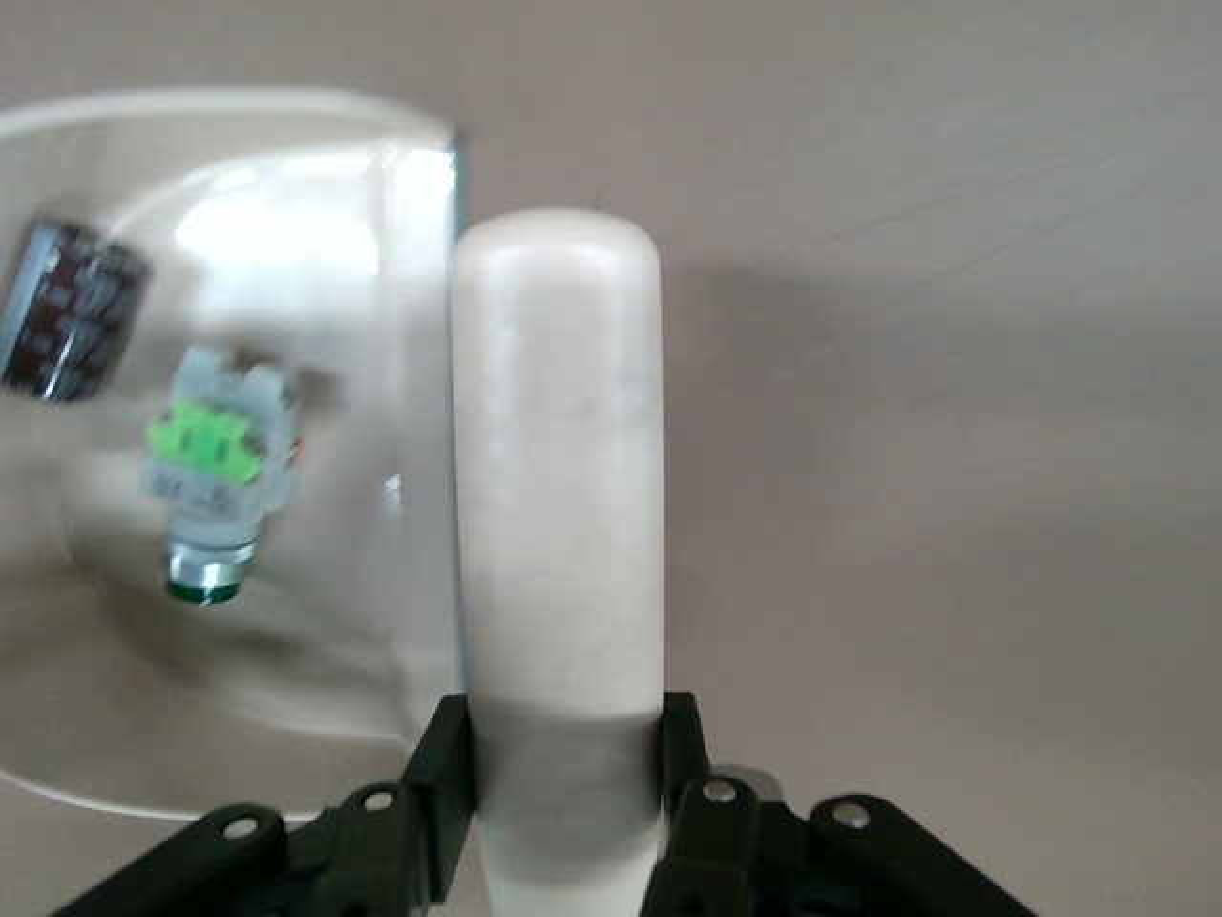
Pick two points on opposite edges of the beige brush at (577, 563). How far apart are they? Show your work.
Real size ≈ 3.9 cm
Endpoints: (461, 563), (663, 563)
Size in the image = 663 − 461 = 202 px
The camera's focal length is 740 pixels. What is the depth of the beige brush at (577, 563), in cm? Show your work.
Depth = focal length × real size ÷ size in the image = 740 × 3.9 ÷ 202 = 14.3 cm
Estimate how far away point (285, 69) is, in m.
0.22
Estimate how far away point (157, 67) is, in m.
0.23
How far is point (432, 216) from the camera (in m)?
0.23
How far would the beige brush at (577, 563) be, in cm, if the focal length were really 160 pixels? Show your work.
Depth = focal length × real size ÷ size in the image = 160 × 3.9 ÷ 202 = 3.1 cm
